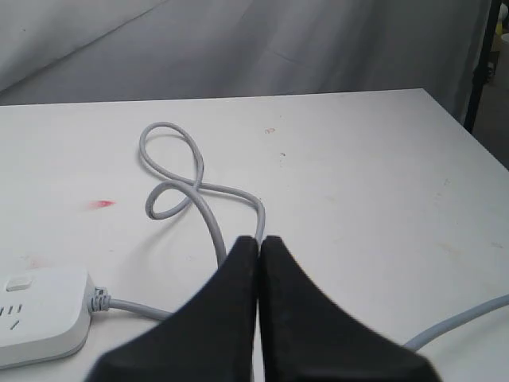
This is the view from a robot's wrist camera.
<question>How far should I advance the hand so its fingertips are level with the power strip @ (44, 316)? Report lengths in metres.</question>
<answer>Still 0.127 m.</answer>
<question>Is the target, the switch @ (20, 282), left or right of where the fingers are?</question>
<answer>Left, I think.</answer>
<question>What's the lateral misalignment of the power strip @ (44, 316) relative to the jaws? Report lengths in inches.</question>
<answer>Just about 5.8 in to the left.</answer>
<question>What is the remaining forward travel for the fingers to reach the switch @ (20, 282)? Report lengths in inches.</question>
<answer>Around 6.2 in forward.</answer>
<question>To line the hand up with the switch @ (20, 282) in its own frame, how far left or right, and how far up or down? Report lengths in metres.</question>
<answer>Move 0.180 m to the left and 0.112 m down.</answer>
